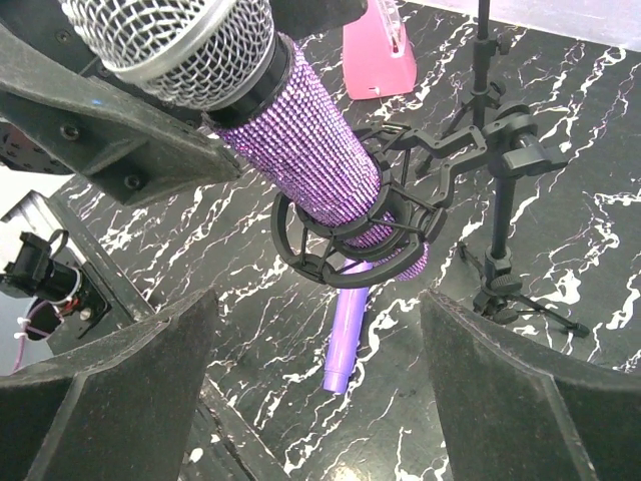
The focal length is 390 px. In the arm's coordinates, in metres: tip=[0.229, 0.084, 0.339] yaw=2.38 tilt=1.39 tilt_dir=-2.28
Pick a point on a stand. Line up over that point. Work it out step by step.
Stand: pixel (498, 215)
Where the gripper would land: (410, 406)
Gap right in the image ~ 0.087 m
Gap up in the image ~ 0.078 m
Image right, in the arm's axes = (cos(yaw), sin(yaw)) = (cos(2.38), sin(2.38)) = (-0.724, 0.690)
Image up, in the arm's axes = (-sin(yaw), cos(yaw)) = (-0.690, -0.724)
Move = gap right * image right + gap up * image up = 0.087 * (-0.724, 0.690) + 0.078 * (-0.690, -0.724) = (-0.117, 0.004) m
New position = tip + move = (0.229, 0.084) + (-0.117, 0.004) = (0.112, 0.088) m
Distance to move = sqrt((-0.117)**2 + 0.004**2) = 0.117 m
Lined up before the move (within 0.02 m)? 0.117 >= 0.02, so no
